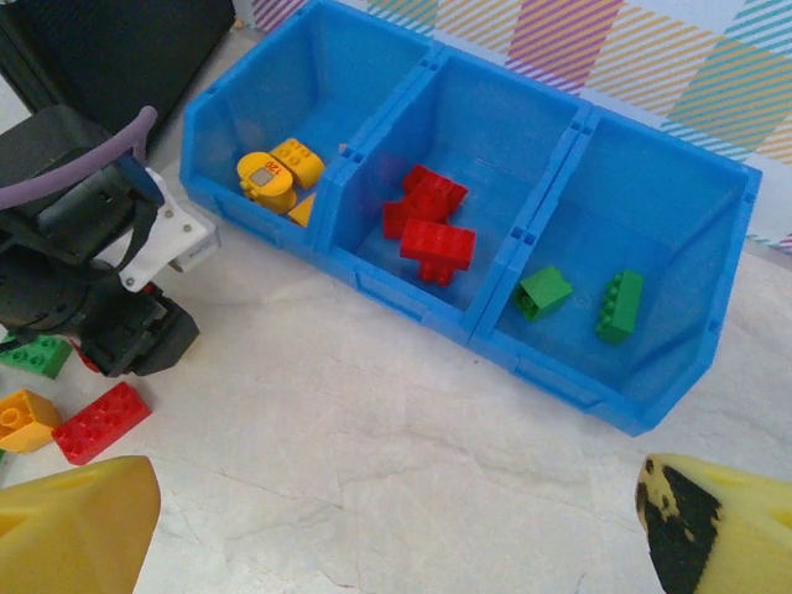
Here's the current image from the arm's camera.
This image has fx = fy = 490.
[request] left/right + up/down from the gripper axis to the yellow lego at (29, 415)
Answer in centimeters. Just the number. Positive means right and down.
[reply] (-28.0, 17.1)
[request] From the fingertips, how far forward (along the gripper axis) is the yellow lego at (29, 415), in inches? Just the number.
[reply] 8.8
